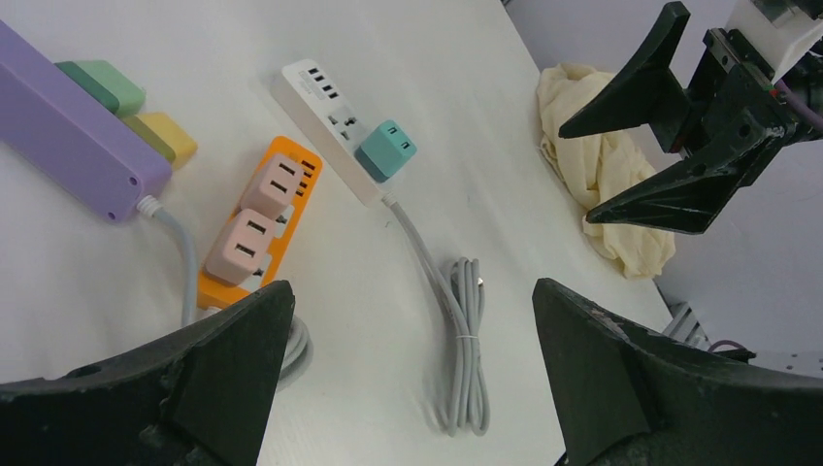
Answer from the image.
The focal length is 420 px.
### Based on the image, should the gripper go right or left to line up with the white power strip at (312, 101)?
left

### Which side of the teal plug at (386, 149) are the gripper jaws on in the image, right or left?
right

